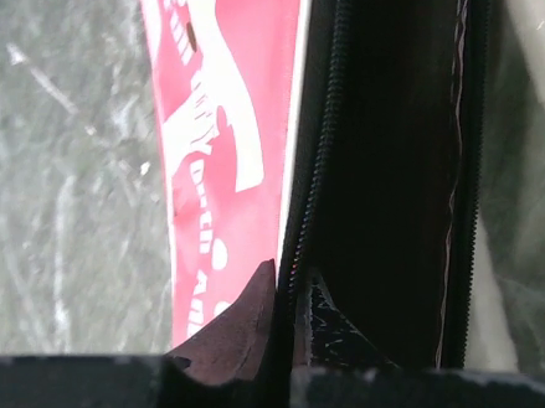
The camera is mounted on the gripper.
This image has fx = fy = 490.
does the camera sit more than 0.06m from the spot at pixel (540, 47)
yep
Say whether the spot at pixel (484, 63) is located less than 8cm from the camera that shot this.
nope
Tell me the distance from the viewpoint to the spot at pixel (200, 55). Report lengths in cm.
Somewhere near 20.3cm.
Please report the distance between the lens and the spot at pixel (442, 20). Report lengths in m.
Around 0.162m.
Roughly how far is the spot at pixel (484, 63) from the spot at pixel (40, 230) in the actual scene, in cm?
Around 29.8cm, point to point.
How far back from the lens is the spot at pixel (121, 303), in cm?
Approximately 29.4cm.
